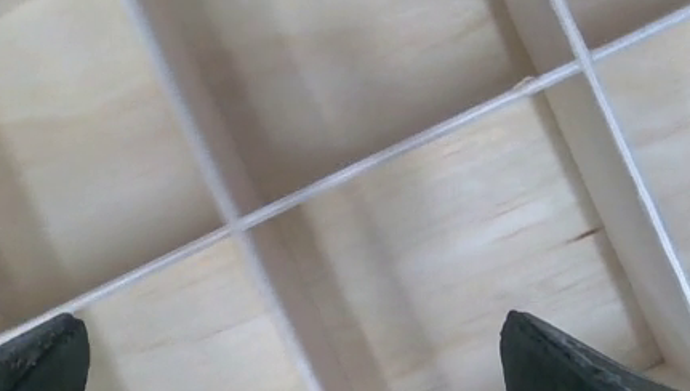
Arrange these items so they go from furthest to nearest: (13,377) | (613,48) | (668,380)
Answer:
1. (668,380)
2. (613,48)
3. (13,377)

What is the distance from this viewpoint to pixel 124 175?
9.95 inches

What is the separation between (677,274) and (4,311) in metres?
0.234

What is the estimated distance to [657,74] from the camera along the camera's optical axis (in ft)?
0.799

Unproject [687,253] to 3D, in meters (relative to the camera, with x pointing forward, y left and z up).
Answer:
(0.246, -0.119, -0.021)

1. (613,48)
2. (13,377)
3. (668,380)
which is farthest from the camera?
(668,380)

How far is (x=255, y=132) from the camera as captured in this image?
25.2 centimetres

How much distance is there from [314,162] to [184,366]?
0.090 m

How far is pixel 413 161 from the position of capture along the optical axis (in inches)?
9.81

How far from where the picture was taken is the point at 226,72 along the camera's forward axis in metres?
0.251

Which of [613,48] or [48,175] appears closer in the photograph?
[613,48]

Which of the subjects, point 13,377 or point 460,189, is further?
point 460,189

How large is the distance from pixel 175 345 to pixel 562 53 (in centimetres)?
16.7

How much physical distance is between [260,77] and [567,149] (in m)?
0.112

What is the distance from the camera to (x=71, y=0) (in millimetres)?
252

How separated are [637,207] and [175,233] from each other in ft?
0.512

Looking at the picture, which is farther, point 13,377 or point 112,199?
point 112,199

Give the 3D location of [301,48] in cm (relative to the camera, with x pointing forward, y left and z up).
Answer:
(25.0, 1.6, 5.2)

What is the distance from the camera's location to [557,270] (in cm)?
24.9

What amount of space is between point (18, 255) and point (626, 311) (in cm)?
22.5

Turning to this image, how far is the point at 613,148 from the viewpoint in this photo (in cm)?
20.5

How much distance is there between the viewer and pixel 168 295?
25.4 centimetres

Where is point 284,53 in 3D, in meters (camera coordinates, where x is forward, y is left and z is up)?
(0.250, 0.022, 0.050)
